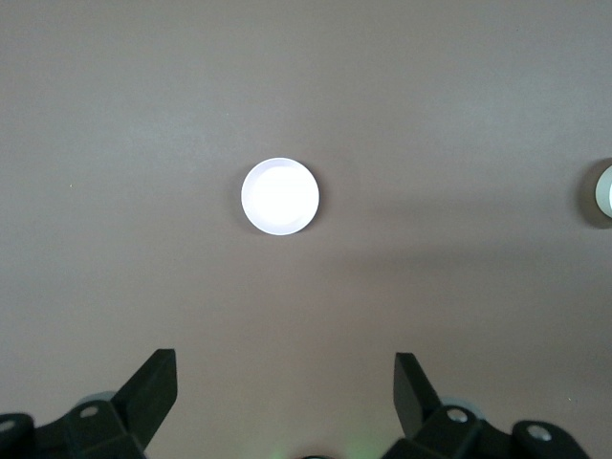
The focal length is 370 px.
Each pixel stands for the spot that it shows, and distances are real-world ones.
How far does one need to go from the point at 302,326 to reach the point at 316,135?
328mm

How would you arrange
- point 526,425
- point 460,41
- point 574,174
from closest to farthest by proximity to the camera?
point 526,425
point 460,41
point 574,174

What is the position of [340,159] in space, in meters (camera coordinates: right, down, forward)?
(0.052, -0.121, 0.605)

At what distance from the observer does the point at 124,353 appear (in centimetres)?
65.9

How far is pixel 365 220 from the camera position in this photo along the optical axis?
0.622 metres

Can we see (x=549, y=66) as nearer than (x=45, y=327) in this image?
Yes

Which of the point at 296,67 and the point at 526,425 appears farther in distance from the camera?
the point at 296,67

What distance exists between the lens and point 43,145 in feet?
1.955

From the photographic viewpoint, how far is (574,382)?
0.674 meters

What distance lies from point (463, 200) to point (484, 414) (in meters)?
0.404

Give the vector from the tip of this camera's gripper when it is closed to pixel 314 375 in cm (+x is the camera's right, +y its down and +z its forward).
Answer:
(2.0, 19.4, 50.4)

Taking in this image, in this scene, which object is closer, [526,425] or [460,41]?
[526,425]

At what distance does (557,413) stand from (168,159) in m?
0.833

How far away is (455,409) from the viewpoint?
0.110 metres

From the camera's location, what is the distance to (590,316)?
2.143ft

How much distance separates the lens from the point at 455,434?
0.098 metres

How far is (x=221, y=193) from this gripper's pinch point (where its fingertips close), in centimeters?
48.5

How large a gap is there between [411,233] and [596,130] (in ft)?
1.120

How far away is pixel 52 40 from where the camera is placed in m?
0.569

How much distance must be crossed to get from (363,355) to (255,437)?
258 mm

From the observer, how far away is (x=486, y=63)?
580 millimetres

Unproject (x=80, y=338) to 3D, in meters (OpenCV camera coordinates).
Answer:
(-0.406, 0.187, 0.653)

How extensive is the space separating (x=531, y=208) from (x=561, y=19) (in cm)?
29.5

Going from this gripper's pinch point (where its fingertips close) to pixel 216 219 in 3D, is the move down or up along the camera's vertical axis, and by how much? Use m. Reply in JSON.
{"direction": "up", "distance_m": 0.086}

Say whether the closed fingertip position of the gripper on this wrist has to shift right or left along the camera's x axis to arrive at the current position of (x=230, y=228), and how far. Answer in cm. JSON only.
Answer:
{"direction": "left", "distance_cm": 12.1}

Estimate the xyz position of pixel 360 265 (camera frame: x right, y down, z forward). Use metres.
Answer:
(0.087, 0.054, 0.635)

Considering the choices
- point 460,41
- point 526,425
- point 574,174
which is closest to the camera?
point 526,425
